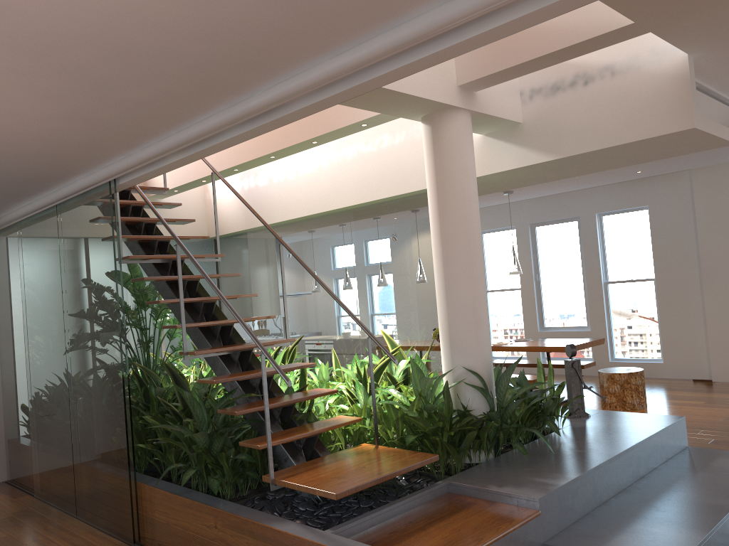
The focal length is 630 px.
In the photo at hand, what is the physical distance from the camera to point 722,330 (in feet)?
25.7

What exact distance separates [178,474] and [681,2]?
4.02 meters

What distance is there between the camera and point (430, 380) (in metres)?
3.82

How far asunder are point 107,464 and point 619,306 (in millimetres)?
7181

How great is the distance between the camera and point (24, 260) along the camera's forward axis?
17.0 ft

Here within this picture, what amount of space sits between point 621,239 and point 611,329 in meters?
1.28

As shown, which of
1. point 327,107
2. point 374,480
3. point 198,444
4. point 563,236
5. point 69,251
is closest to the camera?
point 327,107

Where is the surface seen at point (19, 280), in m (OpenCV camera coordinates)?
(-2.94, 0.06, 5.39)

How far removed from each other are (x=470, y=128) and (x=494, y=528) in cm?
243

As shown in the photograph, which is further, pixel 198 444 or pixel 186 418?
pixel 186 418

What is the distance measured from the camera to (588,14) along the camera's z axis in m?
3.36

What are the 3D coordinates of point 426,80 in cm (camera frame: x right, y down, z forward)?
(37, -115, 376)

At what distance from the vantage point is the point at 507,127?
459cm

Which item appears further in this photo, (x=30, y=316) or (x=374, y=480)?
(x=30, y=316)

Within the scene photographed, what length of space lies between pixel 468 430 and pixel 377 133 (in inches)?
110

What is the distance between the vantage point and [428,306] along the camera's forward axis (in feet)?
17.6

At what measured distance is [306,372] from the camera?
4576 millimetres

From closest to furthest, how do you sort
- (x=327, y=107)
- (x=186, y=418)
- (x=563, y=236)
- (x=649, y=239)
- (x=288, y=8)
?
1. (x=288, y=8)
2. (x=327, y=107)
3. (x=186, y=418)
4. (x=649, y=239)
5. (x=563, y=236)

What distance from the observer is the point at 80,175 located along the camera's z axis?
4.00 m

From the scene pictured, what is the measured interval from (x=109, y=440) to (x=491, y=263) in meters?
7.49

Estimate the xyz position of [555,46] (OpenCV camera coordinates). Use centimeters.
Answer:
(106, -126, 349)

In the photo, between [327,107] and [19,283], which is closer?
[327,107]

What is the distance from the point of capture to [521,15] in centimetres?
196
